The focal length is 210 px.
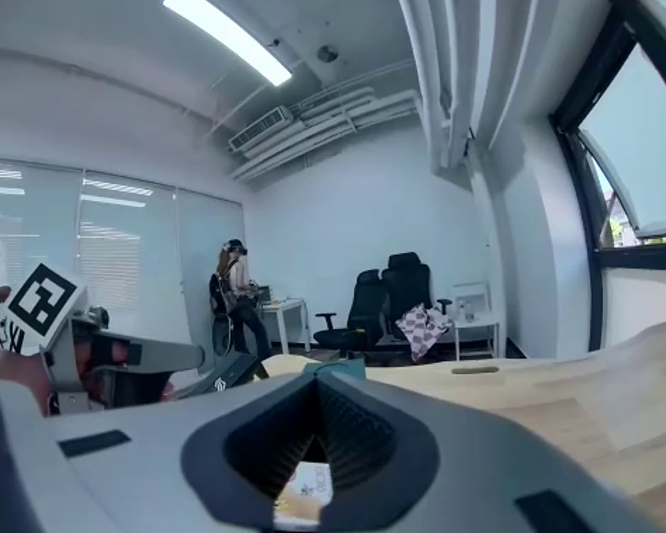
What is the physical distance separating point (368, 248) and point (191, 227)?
7.610ft

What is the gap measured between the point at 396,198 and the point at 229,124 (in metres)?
2.638

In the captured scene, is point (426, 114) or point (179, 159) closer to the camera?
point (426, 114)

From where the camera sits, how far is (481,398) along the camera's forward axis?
1.137 ft

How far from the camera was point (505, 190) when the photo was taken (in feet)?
5.151

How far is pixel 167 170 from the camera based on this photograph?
2.171 metres

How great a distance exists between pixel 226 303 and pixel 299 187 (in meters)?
1.945

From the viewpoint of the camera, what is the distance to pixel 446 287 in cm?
222.6

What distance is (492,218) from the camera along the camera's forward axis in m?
1.613

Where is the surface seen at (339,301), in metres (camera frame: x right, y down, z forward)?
(0.085, 0.459, 2.752)

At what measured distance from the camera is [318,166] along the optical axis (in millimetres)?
2942

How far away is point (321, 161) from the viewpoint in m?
2.922

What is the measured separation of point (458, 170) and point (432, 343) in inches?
74.88

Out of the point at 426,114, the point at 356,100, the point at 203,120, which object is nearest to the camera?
the point at 426,114

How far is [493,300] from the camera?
1.748 m

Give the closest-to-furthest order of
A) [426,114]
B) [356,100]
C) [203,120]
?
[426,114]
[356,100]
[203,120]

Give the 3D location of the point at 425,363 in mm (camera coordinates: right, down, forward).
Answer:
(958, 991, 2002)

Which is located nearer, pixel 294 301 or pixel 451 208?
pixel 451 208

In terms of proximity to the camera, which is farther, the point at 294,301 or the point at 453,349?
the point at 294,301

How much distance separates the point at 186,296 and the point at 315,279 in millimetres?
1691

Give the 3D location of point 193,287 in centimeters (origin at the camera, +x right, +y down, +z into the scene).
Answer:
(-175.5, 26.4, 235.1)

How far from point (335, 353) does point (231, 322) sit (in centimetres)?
130.7

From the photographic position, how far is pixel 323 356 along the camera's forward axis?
252.7cm
